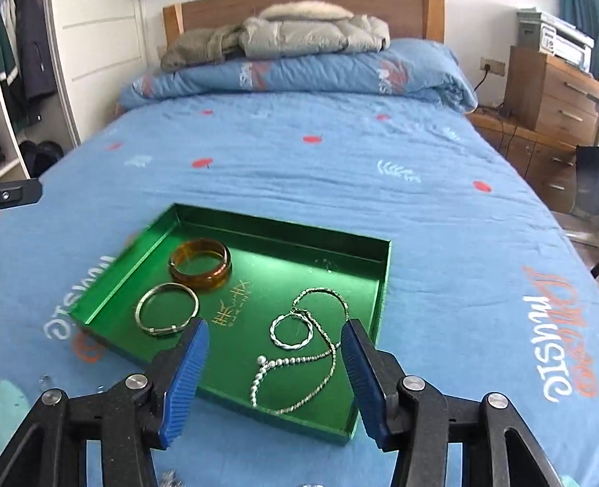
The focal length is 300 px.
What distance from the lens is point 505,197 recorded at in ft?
1.60

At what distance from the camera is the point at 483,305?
29.5cm

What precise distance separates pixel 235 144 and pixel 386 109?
1.786 ft

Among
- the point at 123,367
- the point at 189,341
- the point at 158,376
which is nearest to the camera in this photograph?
the point at 158,376

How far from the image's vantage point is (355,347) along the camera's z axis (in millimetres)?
93

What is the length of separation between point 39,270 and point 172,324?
0.28m

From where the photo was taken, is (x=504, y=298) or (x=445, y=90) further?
(x=445, y=90)

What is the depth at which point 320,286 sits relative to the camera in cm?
32.4

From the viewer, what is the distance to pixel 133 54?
1.38 m

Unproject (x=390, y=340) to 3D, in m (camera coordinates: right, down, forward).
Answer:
(0.089, 0.092, 0.270)

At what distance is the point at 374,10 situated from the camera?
1.17m

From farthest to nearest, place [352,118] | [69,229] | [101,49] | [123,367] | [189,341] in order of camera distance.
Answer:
[101,49] → [352,118] → [69,229] → [123,367] → [189,341]

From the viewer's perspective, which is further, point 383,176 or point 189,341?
point 383,176

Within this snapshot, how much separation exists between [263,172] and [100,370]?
418 mm

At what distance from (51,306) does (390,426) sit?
412 millimetres

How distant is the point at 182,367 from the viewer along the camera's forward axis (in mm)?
82

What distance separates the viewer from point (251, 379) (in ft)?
0.78

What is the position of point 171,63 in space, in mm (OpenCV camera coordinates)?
(-530, -777, 1038)

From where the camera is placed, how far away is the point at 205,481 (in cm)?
16.7

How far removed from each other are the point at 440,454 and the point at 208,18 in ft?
6.16

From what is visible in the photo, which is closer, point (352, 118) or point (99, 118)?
point (352, 118)

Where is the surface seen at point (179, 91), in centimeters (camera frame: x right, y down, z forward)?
(-50.6, -66.0, 110.4)

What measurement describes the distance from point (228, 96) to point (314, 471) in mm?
1208
